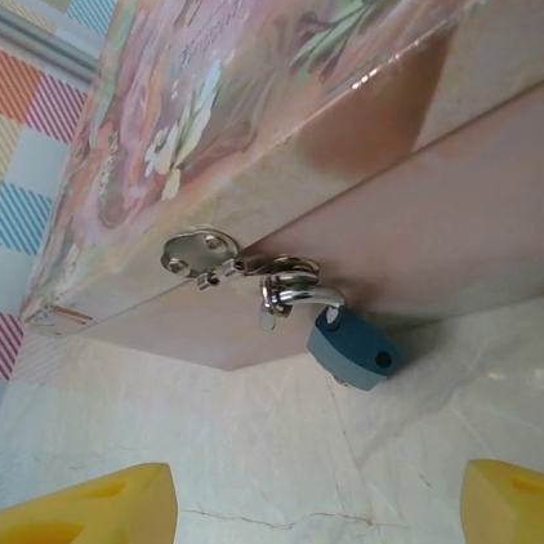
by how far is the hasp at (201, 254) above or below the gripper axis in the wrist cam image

3.2cm up

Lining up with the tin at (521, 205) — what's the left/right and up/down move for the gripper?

3.7cm right and 4.7cm up

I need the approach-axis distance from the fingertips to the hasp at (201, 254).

3.5cm

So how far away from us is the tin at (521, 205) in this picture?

9.1cm

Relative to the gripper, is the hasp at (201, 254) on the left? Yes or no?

yes

